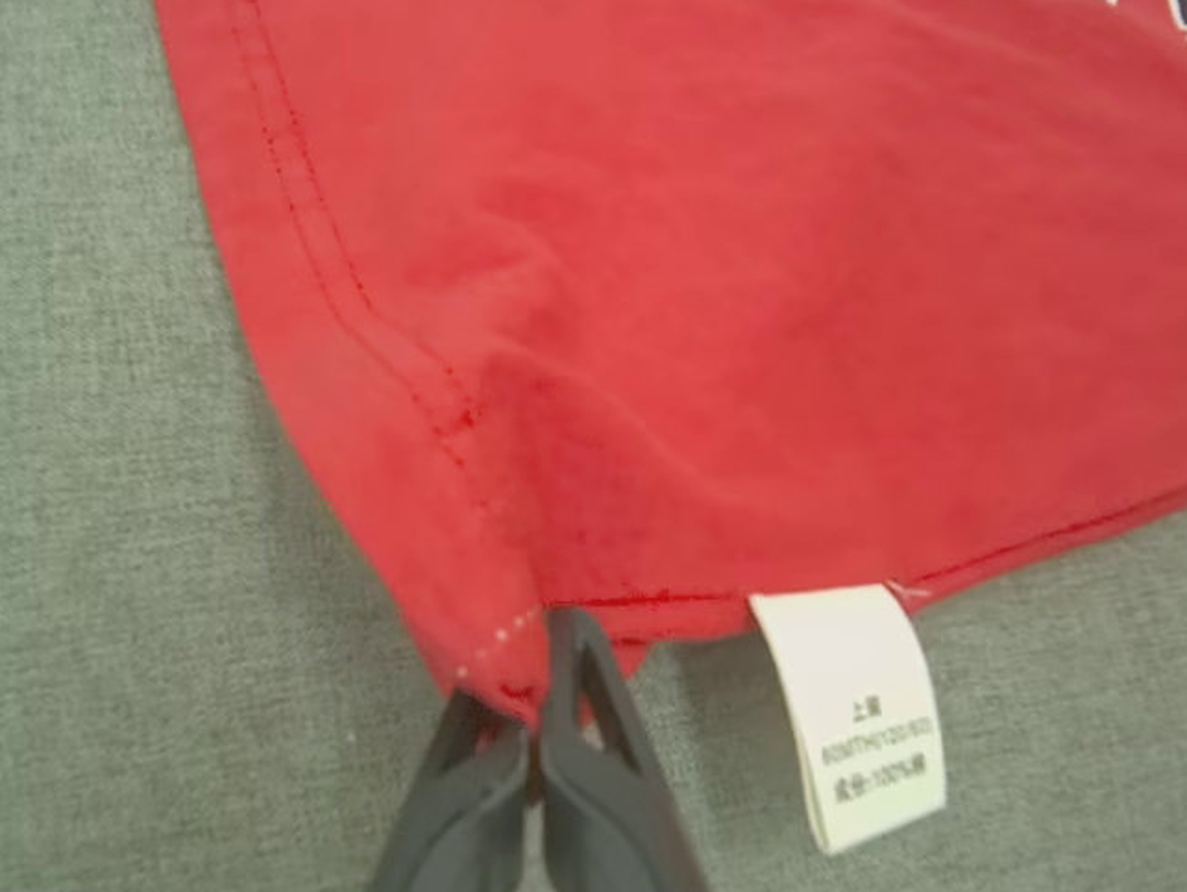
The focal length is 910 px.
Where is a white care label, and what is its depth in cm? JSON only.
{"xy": [860, 717], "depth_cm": 10.6}
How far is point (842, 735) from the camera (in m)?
0.10
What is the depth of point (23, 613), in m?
0.11
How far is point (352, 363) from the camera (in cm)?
12.3
